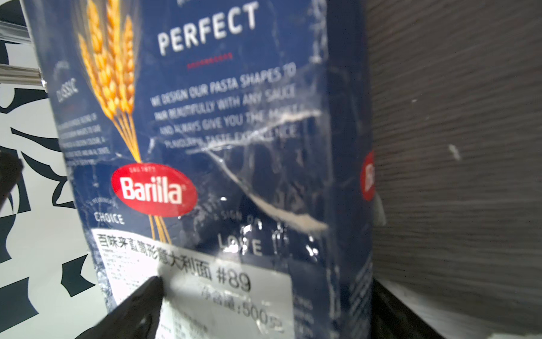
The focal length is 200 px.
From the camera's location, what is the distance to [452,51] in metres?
0.076

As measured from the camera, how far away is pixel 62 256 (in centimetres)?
57.0

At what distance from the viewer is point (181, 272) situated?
0.253 feet

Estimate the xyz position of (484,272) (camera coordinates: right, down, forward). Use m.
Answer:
(0.083, 0.037, 0.081)

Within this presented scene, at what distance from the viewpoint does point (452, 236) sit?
8.5 cm

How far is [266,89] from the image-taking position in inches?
1.97

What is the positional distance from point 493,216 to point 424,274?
35 millimetres

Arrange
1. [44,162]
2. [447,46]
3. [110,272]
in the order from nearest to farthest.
1. [447,46]
2. [110,272]
3. [44,162]

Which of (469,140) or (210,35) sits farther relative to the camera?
(469,140)

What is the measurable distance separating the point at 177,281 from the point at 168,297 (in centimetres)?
1.4

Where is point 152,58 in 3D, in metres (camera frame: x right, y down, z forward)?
(-0.037, -0.032, 0.061)

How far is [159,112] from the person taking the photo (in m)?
0.065

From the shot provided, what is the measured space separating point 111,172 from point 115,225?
0.026m

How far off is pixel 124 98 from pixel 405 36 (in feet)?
0.364

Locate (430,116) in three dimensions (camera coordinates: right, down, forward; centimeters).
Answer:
(6.4, -2.0, 8.3)

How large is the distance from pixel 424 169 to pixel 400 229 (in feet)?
0.092

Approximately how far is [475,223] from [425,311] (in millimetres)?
46

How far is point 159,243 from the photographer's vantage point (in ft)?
0.260

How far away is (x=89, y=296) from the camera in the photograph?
61.0cm

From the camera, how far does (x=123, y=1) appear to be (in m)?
0.061

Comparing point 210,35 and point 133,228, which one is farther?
point 133,228

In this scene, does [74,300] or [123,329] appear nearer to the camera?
[123,329]

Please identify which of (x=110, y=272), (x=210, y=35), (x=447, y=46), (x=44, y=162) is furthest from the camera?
(x=44, y=162)
